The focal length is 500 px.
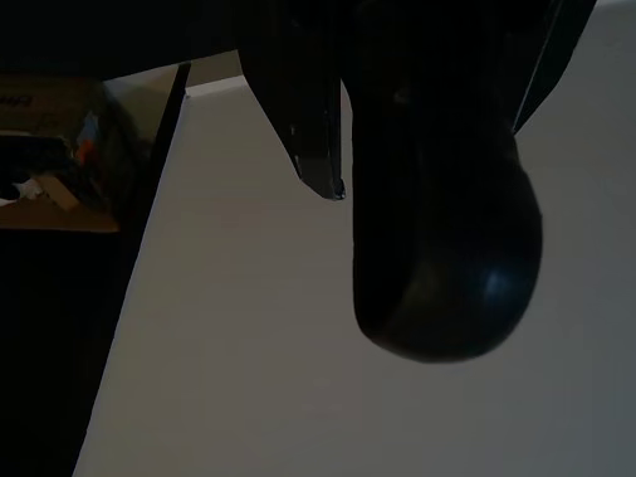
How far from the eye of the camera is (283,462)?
1.494ft

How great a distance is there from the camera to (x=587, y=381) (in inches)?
16.24

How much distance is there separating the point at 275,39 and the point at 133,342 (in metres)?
0.58

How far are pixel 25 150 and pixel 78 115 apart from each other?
13.2cm

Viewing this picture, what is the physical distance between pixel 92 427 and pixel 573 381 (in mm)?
480

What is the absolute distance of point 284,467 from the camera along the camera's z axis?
1.483 feet

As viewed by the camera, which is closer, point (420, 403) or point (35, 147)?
point (420, 403)

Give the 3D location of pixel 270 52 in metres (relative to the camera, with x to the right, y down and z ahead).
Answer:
(-0.006, -0.025, 0.067)

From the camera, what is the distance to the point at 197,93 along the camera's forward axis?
822 millimetres

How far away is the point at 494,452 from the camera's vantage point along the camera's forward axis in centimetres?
40.6

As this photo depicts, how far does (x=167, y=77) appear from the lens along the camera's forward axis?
885mm

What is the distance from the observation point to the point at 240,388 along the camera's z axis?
1.669 feet

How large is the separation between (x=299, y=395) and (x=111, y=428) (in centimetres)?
20.9

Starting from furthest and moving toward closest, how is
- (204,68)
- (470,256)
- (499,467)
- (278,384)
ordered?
1. (204,68)
2. (278,384)
3. (499,467)
4. (470,256)

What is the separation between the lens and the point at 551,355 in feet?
1.42

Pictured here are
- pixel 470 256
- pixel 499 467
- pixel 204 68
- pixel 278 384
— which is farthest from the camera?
pixel 204 68

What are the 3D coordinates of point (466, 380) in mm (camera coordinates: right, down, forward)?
(135, 129, 443)

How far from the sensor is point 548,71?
0.229 ft

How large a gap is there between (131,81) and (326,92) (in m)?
0.93

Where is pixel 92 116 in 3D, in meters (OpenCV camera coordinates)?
(-0.391, -0.212, 0.889)

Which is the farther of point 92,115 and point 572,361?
point 92,115

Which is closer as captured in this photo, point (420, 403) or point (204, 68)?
point (420, 403)

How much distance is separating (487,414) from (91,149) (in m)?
0.78
